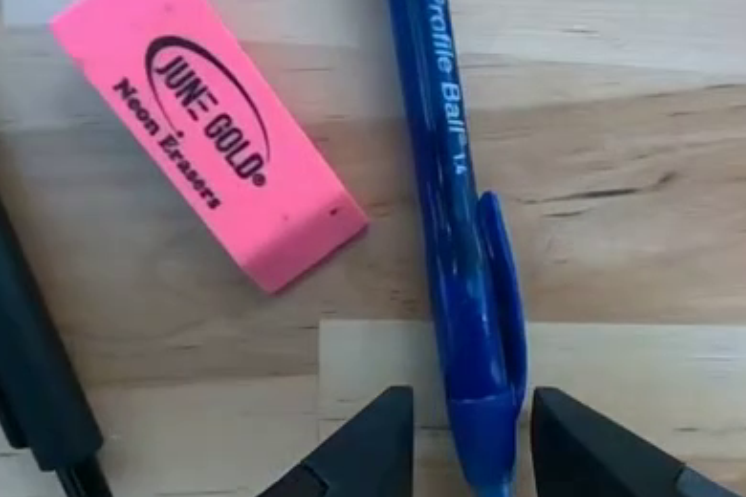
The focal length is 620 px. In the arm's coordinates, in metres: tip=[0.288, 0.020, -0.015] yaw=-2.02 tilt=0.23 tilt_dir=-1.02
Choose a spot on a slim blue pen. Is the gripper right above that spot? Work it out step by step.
Slim blue pen: pixel (469, 260)
Where the gripper would land: (482, 419)
Offset right in the image ≈ -0.005 m
Offset up in the image ≈ 0.028 m
Image right, in the arm's axes = (cos(yaw), sin(yaw)) = (cos(-2.02), sin(-2.02)) = (-0.434, -0.901)
Image up, in the arm's axes = (-sin(yaw), cos(yaw)) = (0.901, -0.434)
Move = offset right × image right + offset up × image up = -0.005 × (-0.434, -0.901) + 0.028 × (0.901, -0.434) = (0.027, -0.008) m
Goal = tip + move = (0.288, 0.020) + (0.027, -0.008) = (0.315, 0.012) m
Distance to move = √(0.027² + (-0.008)²) = 0.028 m
Lined up (within 0.02 m)? 0.028 ≥ 0.02, so no
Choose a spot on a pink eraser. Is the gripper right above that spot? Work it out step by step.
Pink eraser: pixel (146, 39)
Where the gripper would land: (482, 419)
Offset right in the image ≈ -0.051 m
Offset up in the image ≈ 0.061 m
Image right, in the arm's axes = (cos(yaw), sin(yaw)) = (cos(-2.02), sin(-2.02)) = (-0.434, -0.901)
Image up, in the arm's axes = (-sin(yaw), cos(yaw)) = (0.901, -0.434)
Move = offset right × image right + offset up × image up = -0.051 × (-0.434, -0.901) + 0.061 × (0.901, -0.434) = (0.077, 0.019) m
Goal = tip + move = (0.288, 0.020) + (0.077, 0.019) = (0.365, 0.039) m
Distance to move = √(0.077² + 0.019²) = 0.079 m
Lined up (within 0.02 m)? 0.079 ≥ 0.02, so no
